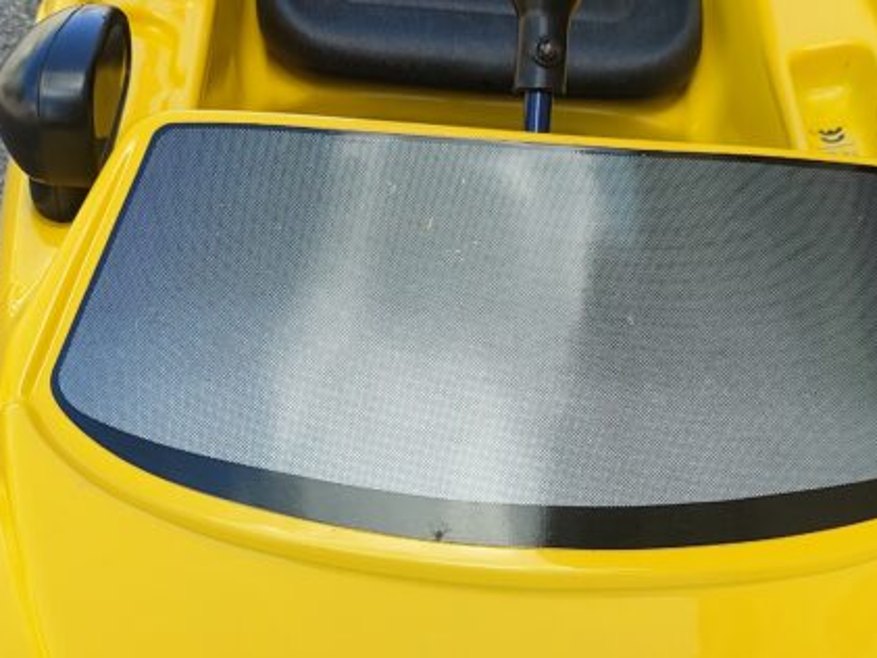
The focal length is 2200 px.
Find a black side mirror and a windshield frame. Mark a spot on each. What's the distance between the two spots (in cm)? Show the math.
Black side mirror: at (63, 103), depth ≈ 98.1 cm
Windshield frame: at (519, 515), depth ≈ 84.8 cm
Difference in the image plane ≈ 27.3 cm
Depth difference = 98.1 - 84.8 = 13.3 cm
Distance = sqrt(difference in the image plane^2 + depth difference^2) = sqrt(27.3^2 + 13.3^2) = 30.4 cm
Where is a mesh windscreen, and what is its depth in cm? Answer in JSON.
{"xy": [519, 319], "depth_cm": 89.5}
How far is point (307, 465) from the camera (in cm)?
85.3
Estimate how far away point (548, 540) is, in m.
0.843
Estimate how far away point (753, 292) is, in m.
0.915
